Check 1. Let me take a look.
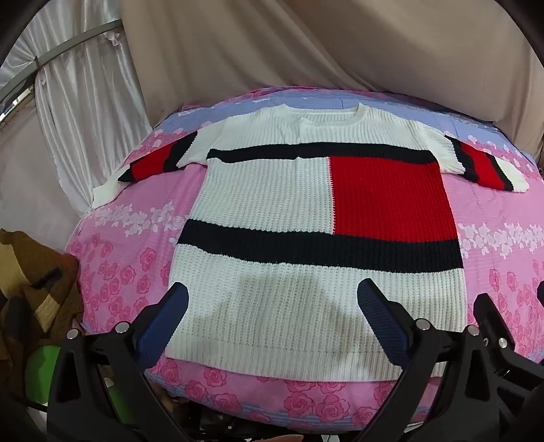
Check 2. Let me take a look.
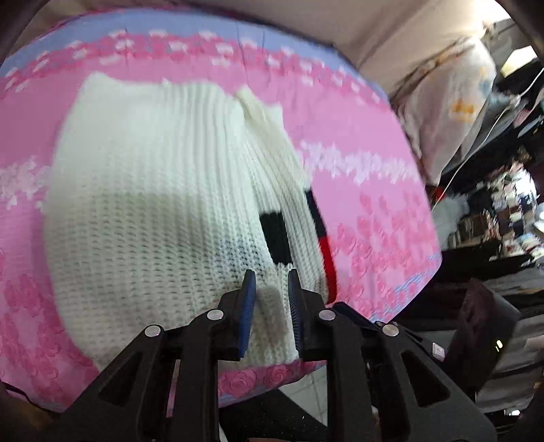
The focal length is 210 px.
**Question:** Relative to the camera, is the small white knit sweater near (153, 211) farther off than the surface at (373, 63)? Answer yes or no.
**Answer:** no

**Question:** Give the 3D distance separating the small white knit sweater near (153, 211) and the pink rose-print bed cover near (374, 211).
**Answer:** 340 millimeters

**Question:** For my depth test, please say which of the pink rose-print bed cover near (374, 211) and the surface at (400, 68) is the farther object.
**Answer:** the surface at (400, 68)

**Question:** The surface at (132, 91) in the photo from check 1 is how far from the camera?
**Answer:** 458 millimeters

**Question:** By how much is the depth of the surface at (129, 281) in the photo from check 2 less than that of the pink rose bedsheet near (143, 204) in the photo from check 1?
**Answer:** 271 millimeters

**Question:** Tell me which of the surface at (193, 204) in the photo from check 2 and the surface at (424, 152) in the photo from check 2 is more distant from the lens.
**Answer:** the surface at (424, 152) in the photo from check 2

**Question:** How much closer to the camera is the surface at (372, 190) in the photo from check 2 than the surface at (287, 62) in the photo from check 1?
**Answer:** 163 millimeters

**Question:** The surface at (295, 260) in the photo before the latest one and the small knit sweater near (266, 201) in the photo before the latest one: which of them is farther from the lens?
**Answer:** the small knit sweater near (266, 201) in the photo before the latest one

